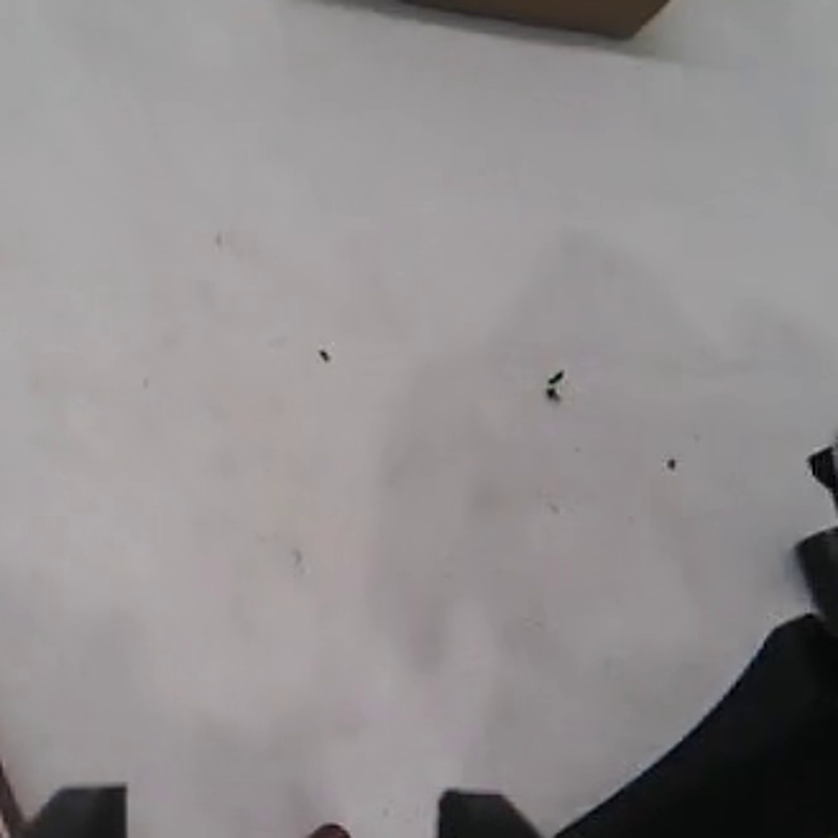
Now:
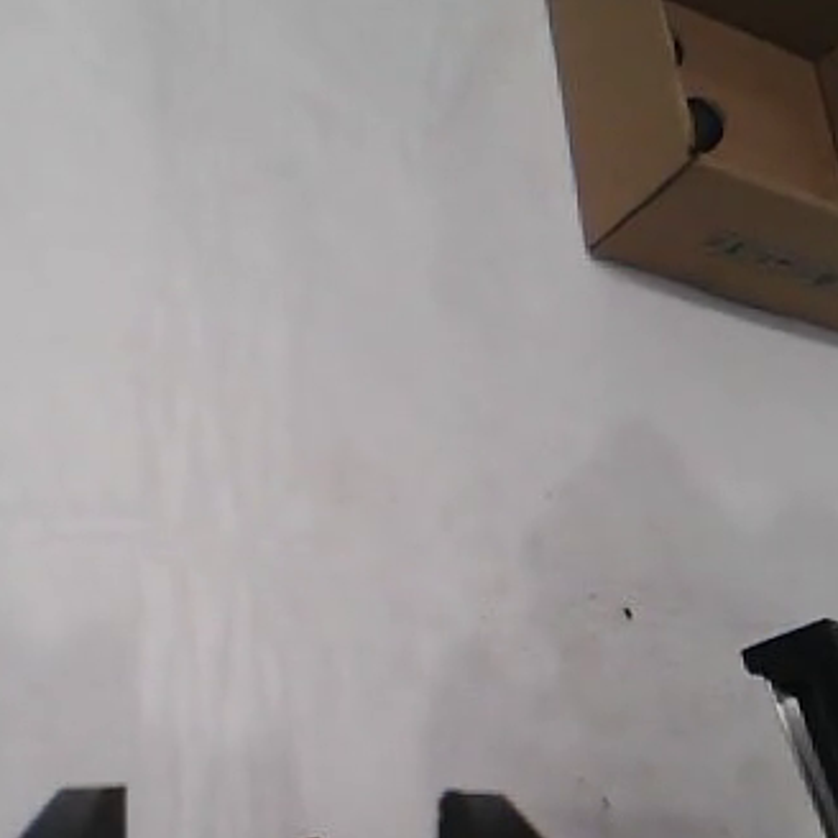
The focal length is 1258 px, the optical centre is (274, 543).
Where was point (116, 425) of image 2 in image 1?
out of view
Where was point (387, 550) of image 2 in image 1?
[20, 318]
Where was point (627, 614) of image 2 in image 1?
[325, 357]
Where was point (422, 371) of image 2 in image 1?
[56, 118]
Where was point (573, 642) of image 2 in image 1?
[260, 393]
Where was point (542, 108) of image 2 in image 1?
out of view
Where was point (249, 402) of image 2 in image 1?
out of view
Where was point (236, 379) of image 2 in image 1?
out of view
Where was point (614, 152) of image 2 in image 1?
out of view
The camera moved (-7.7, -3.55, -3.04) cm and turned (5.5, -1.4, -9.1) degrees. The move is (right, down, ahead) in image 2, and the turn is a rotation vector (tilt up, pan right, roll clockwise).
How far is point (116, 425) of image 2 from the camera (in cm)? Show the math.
Same point in image 1: out of view, so can't triangulate
Depth by eye ≈ 31.5 cm
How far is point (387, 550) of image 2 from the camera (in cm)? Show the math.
Same point in image 1: (20, 318)
Lens distortion: small
With the camera's turn undone = (20, 318) rotated by (-5.5, 1.4, 9.1) degrees = (84, 407)
Parallax in x = 84 - 387 = -303 px
Pixels from centre = 84 - 274 = -190 px
Depth = (focal length * move right - pixels from centre * move ahead) / parallax = (1258 * (-7.7) - (-190) * (-3.04)) / (-303) = (-9686.6 - 577.6) / (-303) = -10264.2 / (-303) = 33.9 cm
